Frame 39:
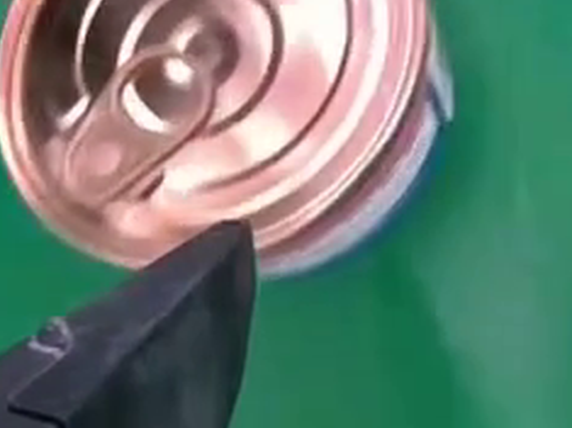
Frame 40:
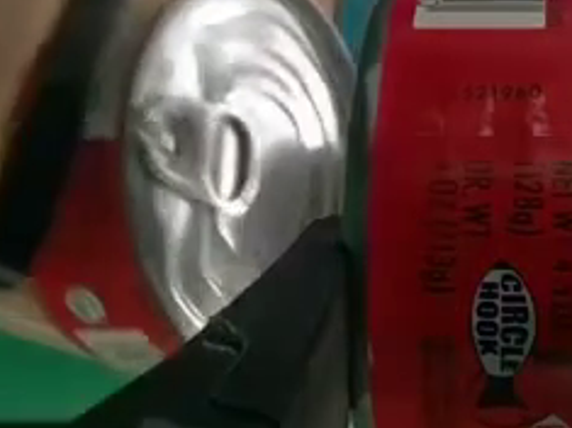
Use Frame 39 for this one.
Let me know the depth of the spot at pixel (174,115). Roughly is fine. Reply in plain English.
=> Around 6 inches.
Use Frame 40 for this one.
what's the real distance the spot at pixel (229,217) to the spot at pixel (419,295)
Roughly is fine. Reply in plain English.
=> Straight line: 3 inches.
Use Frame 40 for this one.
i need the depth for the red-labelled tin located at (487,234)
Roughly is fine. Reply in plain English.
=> Somewhere near 3 inches.
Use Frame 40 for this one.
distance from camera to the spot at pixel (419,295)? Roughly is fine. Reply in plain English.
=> 4 inches or so.
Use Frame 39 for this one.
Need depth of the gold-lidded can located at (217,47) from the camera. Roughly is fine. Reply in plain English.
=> It's about 6 inches away.
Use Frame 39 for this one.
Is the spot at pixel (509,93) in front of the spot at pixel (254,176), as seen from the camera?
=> No.
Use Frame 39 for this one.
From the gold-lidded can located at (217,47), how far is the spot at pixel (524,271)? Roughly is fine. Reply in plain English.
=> Best guess: 3 inches.
